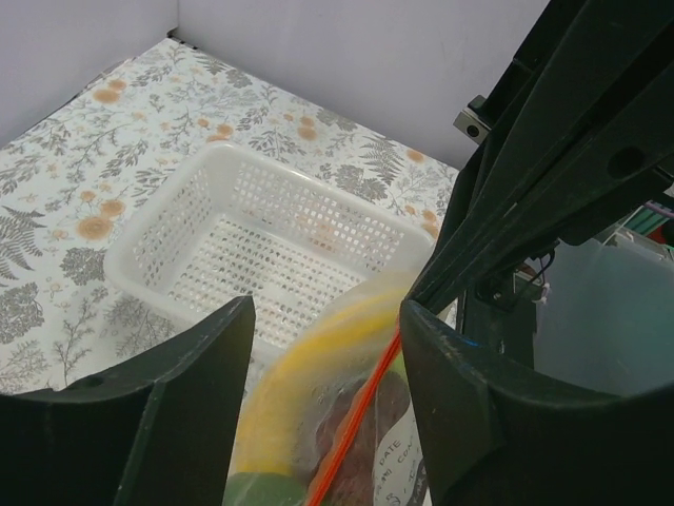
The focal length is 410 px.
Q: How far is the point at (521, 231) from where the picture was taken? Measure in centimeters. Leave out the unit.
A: 13.3
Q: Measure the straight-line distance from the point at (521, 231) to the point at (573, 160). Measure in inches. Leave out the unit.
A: 1.0
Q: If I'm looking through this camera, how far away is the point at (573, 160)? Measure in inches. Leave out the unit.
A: 4.9
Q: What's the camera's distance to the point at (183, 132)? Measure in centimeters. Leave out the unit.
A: 70.4
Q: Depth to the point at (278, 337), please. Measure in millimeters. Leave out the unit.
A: 526
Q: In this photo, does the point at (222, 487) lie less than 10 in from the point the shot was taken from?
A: yes
